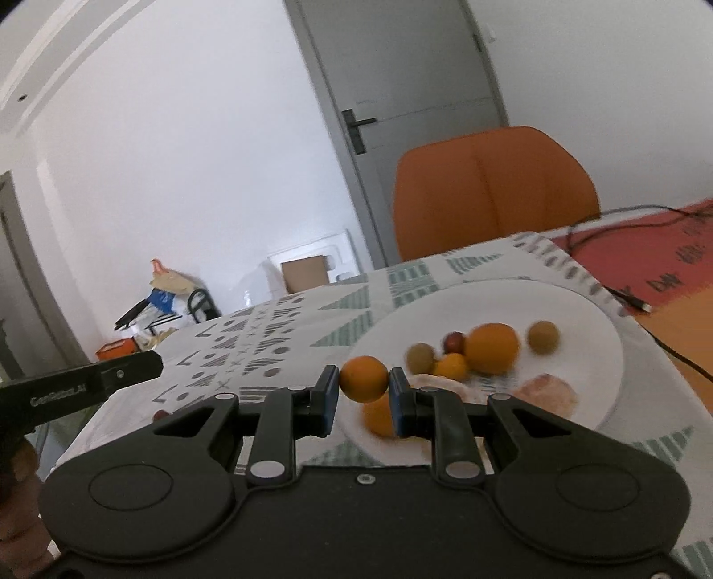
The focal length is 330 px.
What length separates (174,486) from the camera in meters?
0.046

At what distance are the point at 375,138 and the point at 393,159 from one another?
0.139 m

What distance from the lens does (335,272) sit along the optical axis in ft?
5.886

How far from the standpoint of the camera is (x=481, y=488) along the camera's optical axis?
5.2 centimetres

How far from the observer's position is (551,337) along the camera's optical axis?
0.226 m

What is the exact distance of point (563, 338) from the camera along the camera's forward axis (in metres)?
0.226

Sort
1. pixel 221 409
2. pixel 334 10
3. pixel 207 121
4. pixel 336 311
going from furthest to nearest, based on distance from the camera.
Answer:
pixel 207 121 > pixel 334 10 > pixel 336 311 > pixel 221 409

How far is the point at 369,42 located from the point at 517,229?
4.254 ft

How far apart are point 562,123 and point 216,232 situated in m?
1.799

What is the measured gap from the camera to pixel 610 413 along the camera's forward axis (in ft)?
0.433

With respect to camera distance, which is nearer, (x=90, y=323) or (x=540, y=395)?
(x=540, y=395)

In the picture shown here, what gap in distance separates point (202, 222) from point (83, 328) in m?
1.551

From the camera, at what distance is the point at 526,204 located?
68.0cm

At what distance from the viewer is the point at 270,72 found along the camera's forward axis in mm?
1380

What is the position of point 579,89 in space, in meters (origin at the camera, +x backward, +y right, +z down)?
(-0.766, 0.698, -0.673)

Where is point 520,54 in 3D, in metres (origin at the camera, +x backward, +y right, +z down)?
(-1.007, 0.645, -1.002)

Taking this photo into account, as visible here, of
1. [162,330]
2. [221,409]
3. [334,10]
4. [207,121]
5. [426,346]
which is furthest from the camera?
[162,330]

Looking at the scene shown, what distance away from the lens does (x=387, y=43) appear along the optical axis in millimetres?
1300

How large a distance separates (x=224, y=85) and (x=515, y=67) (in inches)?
56.99

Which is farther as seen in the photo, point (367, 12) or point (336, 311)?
point (367, 12)

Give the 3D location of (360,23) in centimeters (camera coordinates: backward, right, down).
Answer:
(-125.3, -2.9, -135.4)

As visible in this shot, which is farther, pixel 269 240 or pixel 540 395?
pixel 269 240

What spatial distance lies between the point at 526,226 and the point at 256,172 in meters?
1.409
